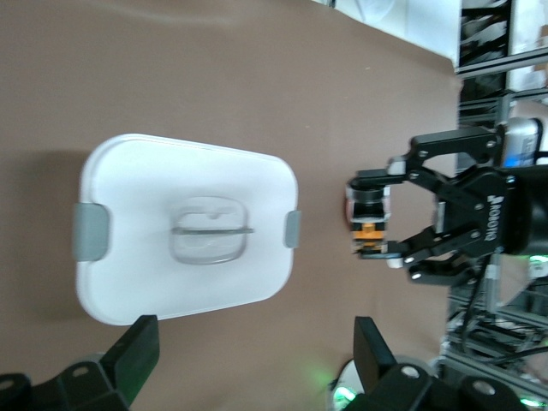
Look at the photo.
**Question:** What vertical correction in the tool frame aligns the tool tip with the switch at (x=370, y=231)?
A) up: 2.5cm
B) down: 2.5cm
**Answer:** A) up: 2.5cm

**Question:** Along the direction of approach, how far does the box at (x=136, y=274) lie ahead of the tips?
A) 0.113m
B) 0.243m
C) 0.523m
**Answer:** B) 0.243m

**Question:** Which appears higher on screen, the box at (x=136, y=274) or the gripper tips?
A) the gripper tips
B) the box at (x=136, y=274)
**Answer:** B) the box at (x=136, y=274)

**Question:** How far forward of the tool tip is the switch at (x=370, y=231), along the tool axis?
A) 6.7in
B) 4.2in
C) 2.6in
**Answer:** A) 6.7in

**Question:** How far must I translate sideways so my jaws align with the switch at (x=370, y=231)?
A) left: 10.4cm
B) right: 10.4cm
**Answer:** B) right: 10.4cm

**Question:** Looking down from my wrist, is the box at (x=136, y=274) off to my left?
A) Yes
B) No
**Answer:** A) Yes

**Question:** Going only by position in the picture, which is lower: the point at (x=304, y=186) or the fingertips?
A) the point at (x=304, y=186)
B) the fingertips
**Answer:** B) the fingertips

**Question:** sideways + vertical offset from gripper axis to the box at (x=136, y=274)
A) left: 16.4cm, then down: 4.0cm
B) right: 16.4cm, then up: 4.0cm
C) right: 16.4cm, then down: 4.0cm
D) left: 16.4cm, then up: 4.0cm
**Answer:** A) left: 16.4cm, then down: 4.0cm

